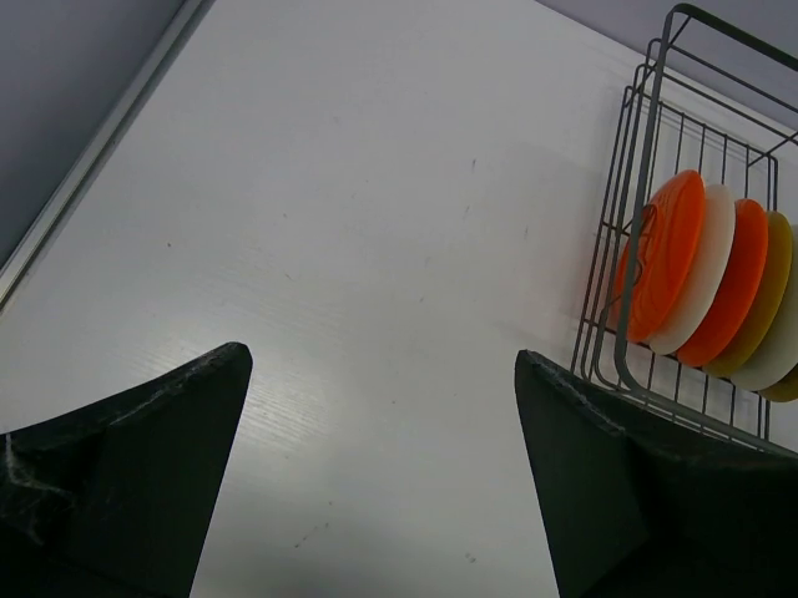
(1) Looking at the image, is the orange plate at pixel <721, 323> to the left or to the right of the gripper's fingertips?
A) right B) left
Solution: A) right
(2) moving the gripper right: does that increase its distance from the cream blotched plate at pixel <711, 261>?
A) No B) Yes
Solution: A) No
(3) If we drive the gripper forward 8.7 centimetres, do the fingertips go past the point where they'd be even with the cream blotched plate at pixel <711, 261>?
A) No B) Yes
Solution: A) No
